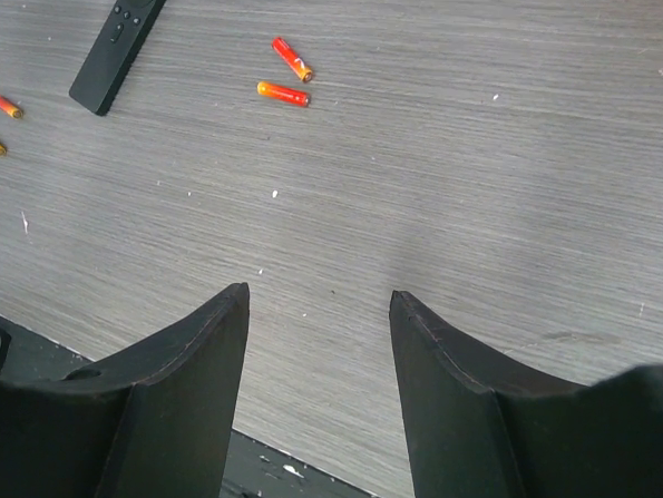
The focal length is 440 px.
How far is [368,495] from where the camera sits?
31.0 centimetres

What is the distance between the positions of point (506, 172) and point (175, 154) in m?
0.266

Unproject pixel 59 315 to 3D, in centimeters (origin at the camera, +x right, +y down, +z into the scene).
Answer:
(-26.1, 6.4, 41.2)

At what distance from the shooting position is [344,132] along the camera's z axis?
0.325m

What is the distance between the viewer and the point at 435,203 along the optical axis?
0.302m

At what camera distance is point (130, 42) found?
378 millimetres

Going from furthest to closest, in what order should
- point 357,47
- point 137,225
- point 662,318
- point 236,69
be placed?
point 137,225 > point 236,69 > point 357,47 > point 662,318

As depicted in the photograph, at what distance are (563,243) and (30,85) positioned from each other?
507 mm

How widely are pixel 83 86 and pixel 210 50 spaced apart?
12.9 cm

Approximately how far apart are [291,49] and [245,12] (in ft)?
0.204

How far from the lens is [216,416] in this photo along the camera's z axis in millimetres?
109

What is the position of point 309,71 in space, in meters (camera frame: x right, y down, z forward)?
(-0.017, -0.133, 0.326)

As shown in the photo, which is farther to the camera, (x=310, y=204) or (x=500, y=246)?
(x=310, y=204)

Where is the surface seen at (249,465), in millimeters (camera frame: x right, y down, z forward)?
(-65, 169, 341)

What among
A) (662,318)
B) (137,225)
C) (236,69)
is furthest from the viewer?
(137,225)

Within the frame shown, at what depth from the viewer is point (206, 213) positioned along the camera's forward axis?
362mm

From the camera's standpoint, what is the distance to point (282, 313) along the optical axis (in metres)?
0.337

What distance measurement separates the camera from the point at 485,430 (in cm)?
6.2

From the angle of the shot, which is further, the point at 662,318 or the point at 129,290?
the point at 129,290

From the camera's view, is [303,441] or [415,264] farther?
[303,441]

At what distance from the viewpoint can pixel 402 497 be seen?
30.3cm

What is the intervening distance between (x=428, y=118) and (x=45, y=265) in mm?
382
